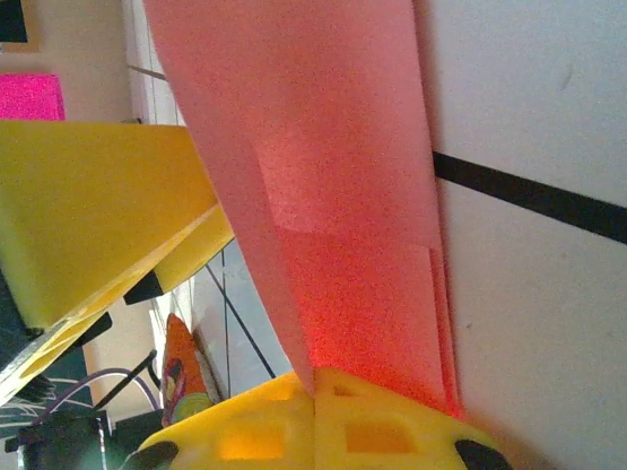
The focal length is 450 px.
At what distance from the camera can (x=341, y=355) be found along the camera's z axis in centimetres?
9.0

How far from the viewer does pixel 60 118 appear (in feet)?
1.443

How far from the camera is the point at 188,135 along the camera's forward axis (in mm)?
80

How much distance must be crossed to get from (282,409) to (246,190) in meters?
0.037

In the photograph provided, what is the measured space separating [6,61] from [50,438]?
0.443 meters

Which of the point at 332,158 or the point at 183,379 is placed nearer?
the point at 332,158

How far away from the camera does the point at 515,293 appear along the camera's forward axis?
0.064 metres

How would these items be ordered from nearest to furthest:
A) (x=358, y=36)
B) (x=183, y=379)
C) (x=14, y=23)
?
(x=358, y=36) → (x=183, y=379) → (x=14, y=23)

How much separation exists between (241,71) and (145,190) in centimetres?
2.6

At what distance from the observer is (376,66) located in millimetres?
74

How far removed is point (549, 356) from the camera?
61mm

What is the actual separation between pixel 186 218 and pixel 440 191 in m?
0.044

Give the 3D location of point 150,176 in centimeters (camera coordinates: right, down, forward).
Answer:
(-2.8, -1.0, 7.6)

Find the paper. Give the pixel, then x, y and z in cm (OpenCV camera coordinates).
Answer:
(303, 122), at (-0.2, -2.0, 7.8)

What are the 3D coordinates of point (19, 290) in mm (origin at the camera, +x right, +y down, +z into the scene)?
(-45, 8, 66)

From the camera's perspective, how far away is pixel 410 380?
0.083 m

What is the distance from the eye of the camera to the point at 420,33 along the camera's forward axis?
7.4 cm
